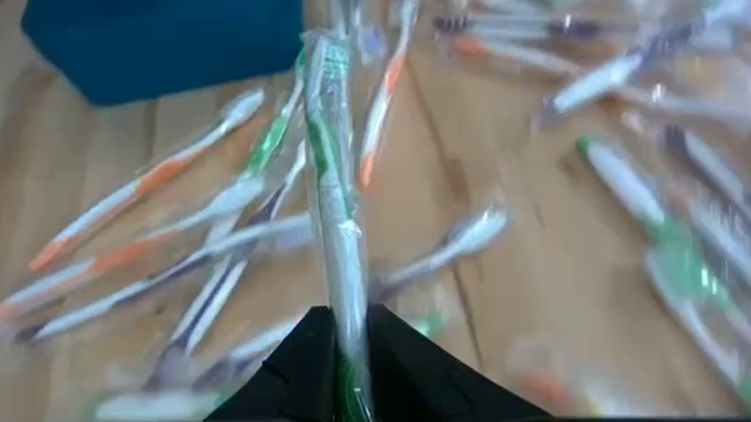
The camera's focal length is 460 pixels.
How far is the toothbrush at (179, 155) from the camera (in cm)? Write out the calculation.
Physical size: about 18.7 cm
Endpoints: (32, 268), (263, 92)
Size in the image = sqrt((263 - 32)^2 + (268 - 92)^2) = 290 px
Depth = focal length * physical size / size in the image = 460 * 18.7 / 290 = 29.7 cm
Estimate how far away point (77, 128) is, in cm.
33.6
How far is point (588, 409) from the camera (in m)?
0.205
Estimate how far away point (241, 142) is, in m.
0.308
